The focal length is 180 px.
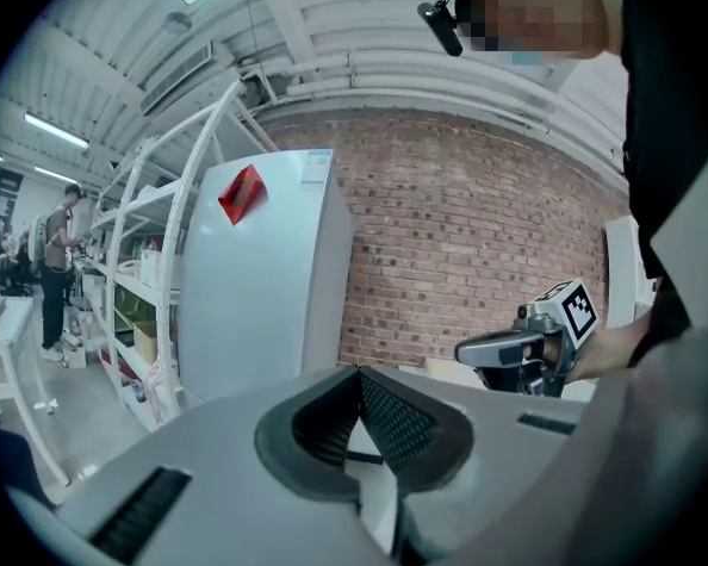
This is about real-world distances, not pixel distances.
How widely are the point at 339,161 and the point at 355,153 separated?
0.425 ft

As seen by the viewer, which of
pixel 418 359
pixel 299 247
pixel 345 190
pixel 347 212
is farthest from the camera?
pixel 345 190

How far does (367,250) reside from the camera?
3.400 feet

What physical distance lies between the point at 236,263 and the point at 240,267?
18 millimetres

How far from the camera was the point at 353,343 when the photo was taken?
102.8 centimetres

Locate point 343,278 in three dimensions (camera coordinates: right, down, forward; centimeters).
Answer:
(-5.0, -2.4, 89.3)

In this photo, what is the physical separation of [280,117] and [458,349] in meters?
2.003

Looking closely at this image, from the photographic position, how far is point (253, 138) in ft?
2.425

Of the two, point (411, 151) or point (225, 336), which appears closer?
point (225, 336)

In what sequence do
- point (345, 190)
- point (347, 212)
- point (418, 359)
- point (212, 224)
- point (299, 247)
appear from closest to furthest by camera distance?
point (299, 247)
point (212, 224)
point (347, 212)
point (418, 359)
point (345, 190)

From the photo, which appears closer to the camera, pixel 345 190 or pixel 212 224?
pixel 212 224

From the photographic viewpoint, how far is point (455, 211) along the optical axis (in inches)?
37.99

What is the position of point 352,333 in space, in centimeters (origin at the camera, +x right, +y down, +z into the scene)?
(-1.0, 29.4, 103.2)

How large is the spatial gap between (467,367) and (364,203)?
1.121 m

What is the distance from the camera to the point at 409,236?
100.3 centimetres

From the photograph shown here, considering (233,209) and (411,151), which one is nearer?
(233,209)

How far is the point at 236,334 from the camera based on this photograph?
1.509 ft

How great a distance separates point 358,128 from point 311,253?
125.4 centimetres

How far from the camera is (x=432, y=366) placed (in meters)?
0.840

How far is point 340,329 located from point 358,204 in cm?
75.3

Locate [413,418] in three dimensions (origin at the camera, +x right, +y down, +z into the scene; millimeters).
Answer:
(22, 52, 57)

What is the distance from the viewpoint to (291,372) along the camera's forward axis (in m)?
0.432

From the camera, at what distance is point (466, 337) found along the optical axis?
36.67 inches
